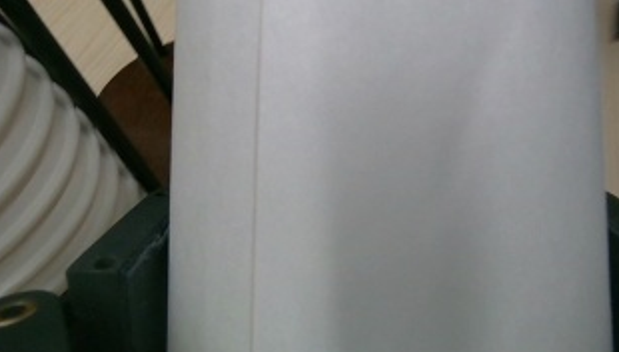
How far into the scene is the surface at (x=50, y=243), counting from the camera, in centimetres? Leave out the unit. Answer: 12.8
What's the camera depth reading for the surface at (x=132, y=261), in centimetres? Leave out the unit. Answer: 6.6
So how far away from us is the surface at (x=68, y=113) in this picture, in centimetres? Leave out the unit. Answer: 13.7
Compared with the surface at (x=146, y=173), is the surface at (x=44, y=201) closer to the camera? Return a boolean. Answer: true
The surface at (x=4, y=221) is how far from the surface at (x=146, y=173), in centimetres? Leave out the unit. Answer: 6.1
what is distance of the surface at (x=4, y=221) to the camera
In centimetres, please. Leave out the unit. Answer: 11.5
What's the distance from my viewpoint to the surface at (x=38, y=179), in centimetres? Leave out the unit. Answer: 12.1
